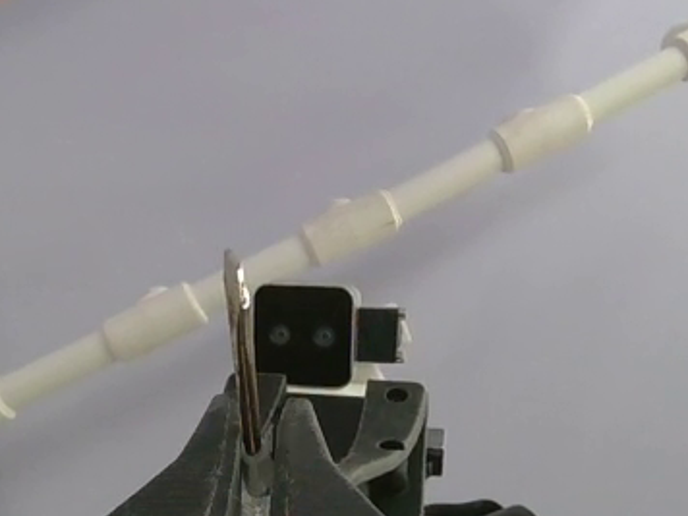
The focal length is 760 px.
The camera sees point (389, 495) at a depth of 0.227 m.
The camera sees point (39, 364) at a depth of 0.506 m.
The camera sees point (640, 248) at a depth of 0.785 m.
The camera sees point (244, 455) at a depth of 0.111 m.
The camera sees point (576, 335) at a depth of 0.769 m.
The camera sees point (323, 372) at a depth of 0.299 m.
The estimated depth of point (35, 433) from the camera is 0.744 m.
